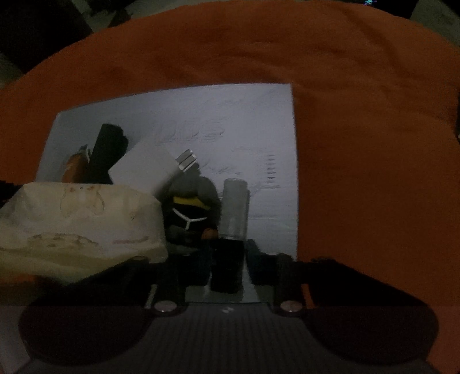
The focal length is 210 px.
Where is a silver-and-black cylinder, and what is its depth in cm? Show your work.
Pixel: (234, 210)
Endpoints: (223, 292), (233, 178)
Span in the image = √((233 − 223)² + (292 − 178)²) = 114 px
True span ≈ 8.3 cm
Distance = focal length × true span ÷ span in the image = 210 × 8.3 ÷ 114 = 15.3 cm
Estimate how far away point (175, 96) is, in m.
0.199
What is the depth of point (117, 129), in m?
0.183
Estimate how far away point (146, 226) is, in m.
0.110
